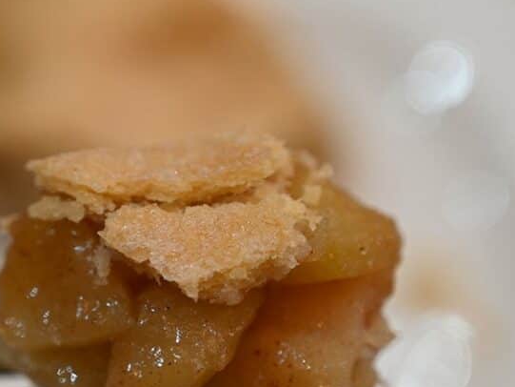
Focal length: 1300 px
Lengthwise, the golden brown crust seen at (163,170) comes in at around 4.2 centimeters.
